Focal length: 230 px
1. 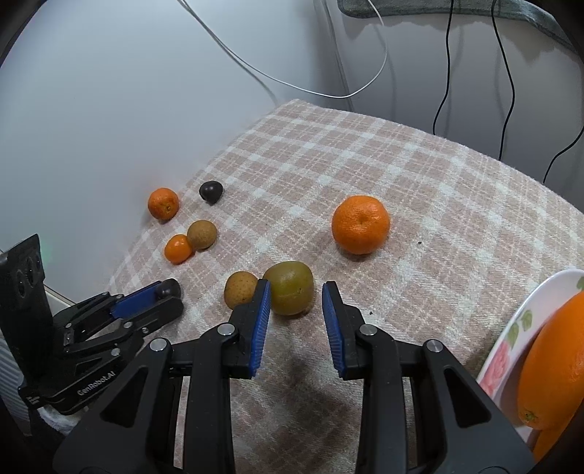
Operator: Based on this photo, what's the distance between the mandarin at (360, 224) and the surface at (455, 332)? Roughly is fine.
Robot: Around 96 mm
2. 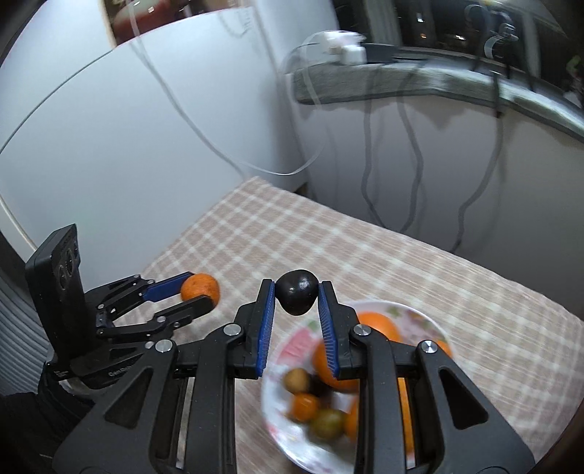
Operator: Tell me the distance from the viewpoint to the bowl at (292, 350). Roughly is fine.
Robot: Around 213 mm
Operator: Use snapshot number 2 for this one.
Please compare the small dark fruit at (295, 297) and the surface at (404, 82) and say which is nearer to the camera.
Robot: The small dark fruit at (295, 297)
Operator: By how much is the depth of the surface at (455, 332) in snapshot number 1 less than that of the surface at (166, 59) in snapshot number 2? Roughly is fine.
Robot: 173 mm
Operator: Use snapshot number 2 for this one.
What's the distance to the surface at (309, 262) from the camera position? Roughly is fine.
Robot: Around 313 mm
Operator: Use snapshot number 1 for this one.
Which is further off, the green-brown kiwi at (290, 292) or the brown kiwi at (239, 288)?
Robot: The brown kiwi
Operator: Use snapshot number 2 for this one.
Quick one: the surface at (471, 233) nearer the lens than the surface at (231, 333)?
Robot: Nope
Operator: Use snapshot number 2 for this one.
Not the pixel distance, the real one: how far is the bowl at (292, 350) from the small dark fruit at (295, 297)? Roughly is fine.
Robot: Around 127 mm
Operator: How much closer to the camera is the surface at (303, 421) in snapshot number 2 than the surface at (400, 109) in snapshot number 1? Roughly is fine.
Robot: 226 mm
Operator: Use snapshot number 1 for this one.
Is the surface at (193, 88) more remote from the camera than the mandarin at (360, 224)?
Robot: Yep
